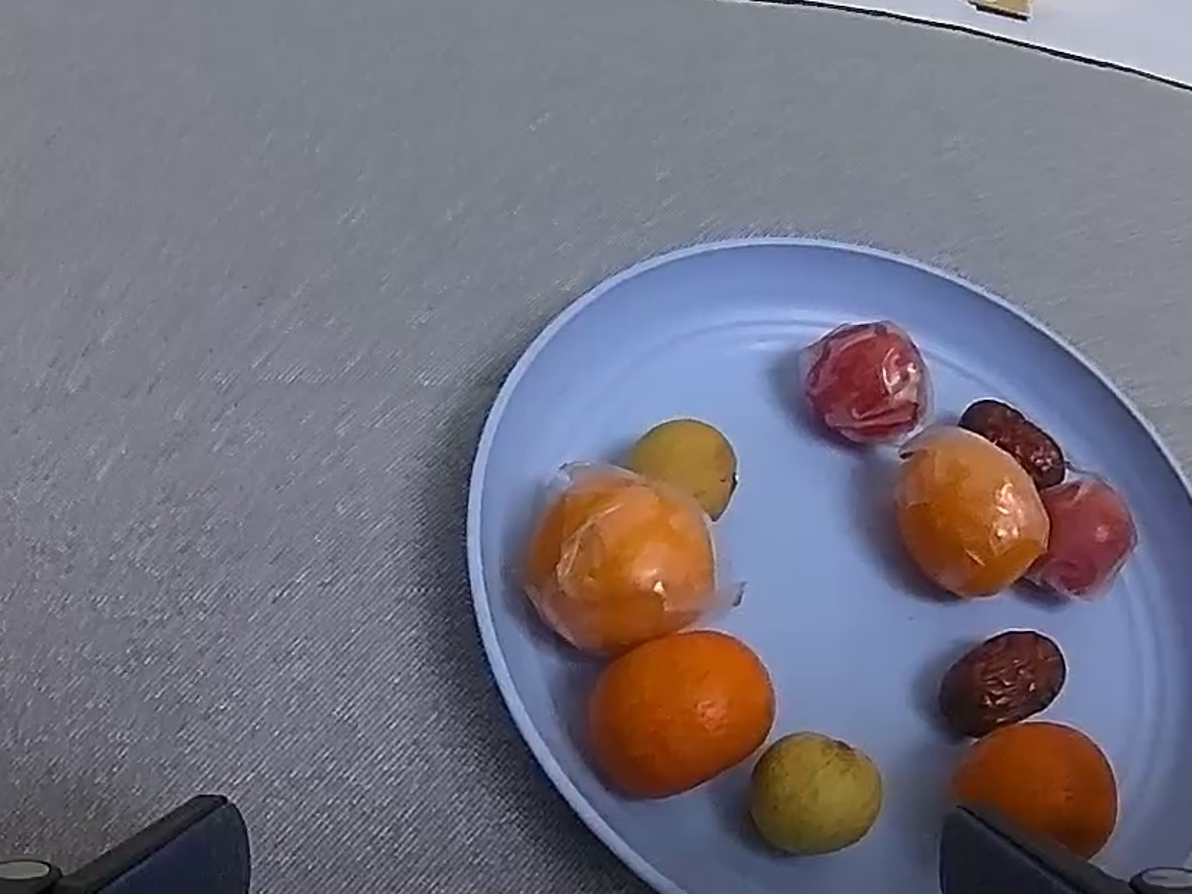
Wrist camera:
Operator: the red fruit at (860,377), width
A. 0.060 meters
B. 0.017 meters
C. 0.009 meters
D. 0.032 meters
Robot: D.
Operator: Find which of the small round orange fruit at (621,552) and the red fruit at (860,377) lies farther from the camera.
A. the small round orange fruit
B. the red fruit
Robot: B.
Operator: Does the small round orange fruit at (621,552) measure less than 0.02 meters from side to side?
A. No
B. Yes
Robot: A.
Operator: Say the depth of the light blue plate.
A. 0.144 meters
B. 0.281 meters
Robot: B.
